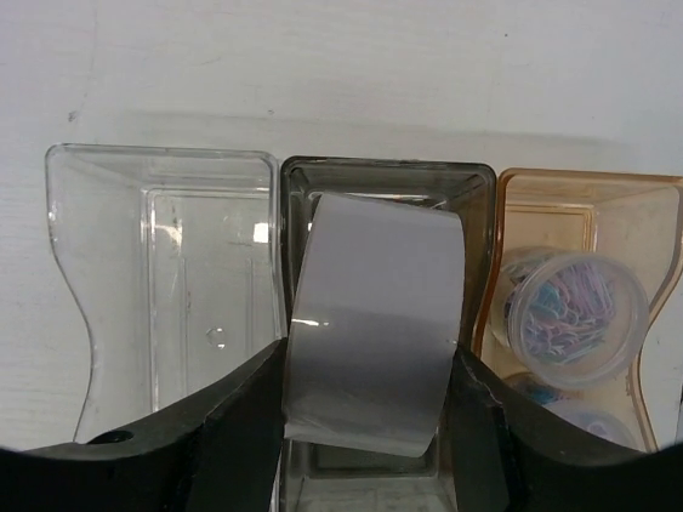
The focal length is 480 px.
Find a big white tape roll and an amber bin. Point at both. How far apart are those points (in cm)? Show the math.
Big white tape roll: at (376, 320), depth ≈ 13.3 cm
Amber bin: at (621, 217), depth ≈ 22.4 cm
Gap across the image ≈ 12.3 cm
Depth gap = 22.4 - 13.3 = 9.1 cm
Distance = √(gap across the image² + depth gap²) = √(12.3² + 9.1²) = 15.3 cm
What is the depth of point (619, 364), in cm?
20.6
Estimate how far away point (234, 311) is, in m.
0.236
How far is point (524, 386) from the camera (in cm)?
22.4
